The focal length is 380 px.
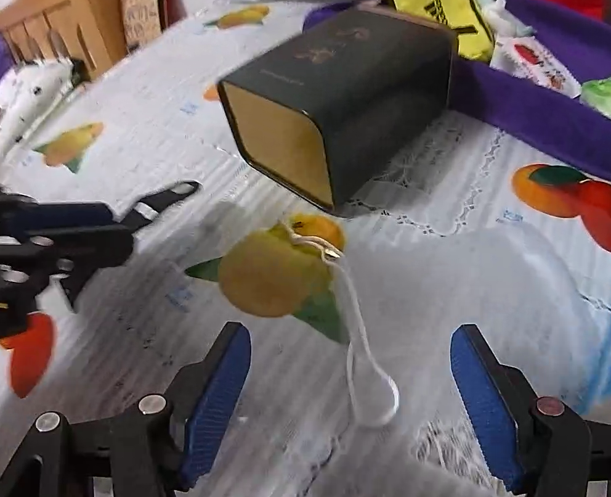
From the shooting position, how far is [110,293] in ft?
0.610

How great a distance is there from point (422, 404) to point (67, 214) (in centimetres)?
17.6

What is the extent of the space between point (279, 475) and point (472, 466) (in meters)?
0.072

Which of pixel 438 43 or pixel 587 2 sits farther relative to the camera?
pixel 587 2

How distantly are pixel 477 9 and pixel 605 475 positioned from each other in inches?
12.54

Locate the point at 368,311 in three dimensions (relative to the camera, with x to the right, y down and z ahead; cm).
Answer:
(2.7, 2.7, 16.0)

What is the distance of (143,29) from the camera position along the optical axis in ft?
2.297

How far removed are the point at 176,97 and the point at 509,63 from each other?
0.870ft

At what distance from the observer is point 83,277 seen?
6.04 inches

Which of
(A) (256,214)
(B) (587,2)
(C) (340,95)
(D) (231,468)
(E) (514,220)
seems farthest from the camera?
(B) (587,2)

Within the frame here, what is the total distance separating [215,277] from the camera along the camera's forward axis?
0.597 feet

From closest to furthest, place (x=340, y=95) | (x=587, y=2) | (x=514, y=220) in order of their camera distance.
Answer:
(x=340, y=95)
(x=514, y=220)
(x=587, y=2)

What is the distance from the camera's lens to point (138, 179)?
23.8 cm

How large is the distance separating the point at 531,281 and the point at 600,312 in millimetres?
39

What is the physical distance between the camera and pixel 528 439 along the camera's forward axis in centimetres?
6.1

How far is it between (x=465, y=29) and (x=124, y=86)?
323 mm

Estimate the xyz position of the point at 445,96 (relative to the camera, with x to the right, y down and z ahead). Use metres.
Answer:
(0.086, -0.095, 0.212)

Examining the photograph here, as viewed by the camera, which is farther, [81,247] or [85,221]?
[85,221]

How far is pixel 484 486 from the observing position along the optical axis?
0.109m

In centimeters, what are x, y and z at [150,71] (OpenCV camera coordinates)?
(-16.5, -17.8, 33.8)

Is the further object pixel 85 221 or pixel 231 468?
pixel 85 221

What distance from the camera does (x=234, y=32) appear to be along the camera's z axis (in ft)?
1.164

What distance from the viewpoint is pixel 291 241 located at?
0.189 meters
